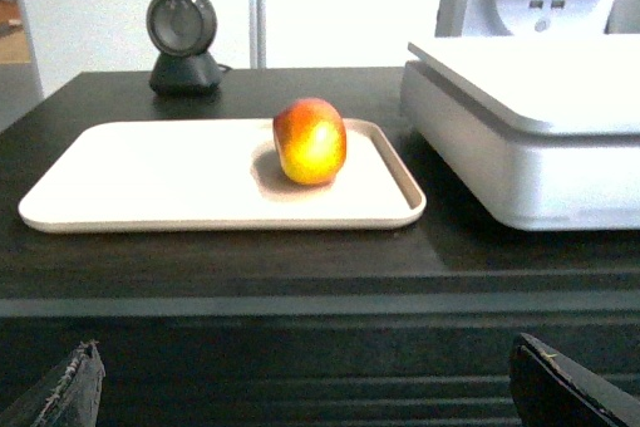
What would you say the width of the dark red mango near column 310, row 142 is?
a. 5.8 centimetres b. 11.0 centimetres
a

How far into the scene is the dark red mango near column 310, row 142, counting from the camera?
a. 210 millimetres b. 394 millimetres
b

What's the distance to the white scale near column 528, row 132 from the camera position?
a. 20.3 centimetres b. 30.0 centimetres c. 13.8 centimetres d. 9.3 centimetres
b

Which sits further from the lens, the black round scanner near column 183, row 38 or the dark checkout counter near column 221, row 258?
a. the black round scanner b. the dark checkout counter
a

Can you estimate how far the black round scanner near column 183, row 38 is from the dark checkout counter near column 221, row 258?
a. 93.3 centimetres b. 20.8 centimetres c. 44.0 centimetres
c

